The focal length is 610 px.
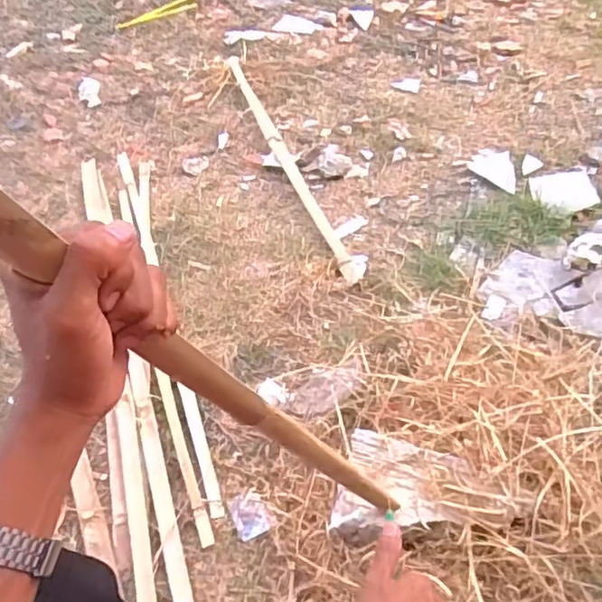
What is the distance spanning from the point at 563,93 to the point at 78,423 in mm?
1337

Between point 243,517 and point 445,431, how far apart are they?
281mm

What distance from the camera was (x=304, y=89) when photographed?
4.720 feet

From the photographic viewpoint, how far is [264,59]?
151.5 cm

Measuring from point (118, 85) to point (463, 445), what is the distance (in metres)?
1.247

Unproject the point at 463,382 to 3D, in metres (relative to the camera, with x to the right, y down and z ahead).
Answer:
(0.215, 0.109, 0.807)

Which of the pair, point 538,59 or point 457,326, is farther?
point 538,59

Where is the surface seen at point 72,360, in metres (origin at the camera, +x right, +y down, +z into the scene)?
(-0.107, 0.028, 0.285)

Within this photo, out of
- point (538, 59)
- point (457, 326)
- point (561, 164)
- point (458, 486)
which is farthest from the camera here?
point (538, 59)

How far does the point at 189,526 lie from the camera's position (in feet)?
2.569

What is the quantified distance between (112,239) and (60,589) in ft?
0.703

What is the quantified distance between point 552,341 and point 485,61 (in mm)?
840

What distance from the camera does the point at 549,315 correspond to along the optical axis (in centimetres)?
93.5

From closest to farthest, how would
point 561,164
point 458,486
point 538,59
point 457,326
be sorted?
1. point 458,486
2. point 457,326
3. point 561,164
4. point 538,59

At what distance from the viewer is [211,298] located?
1.035m

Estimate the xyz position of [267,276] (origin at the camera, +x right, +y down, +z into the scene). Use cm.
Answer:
(-5.9, -4.3, 106.3)

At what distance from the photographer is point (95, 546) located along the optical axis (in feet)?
2.588

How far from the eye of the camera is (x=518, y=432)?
74.6 cm

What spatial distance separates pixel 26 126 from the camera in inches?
56.95

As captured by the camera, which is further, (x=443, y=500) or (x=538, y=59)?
(x=538, y=59)

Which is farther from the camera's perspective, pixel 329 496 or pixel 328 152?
pixel 328 152

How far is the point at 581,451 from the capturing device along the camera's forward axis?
0.742 metres

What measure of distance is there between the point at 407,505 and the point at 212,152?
888mm
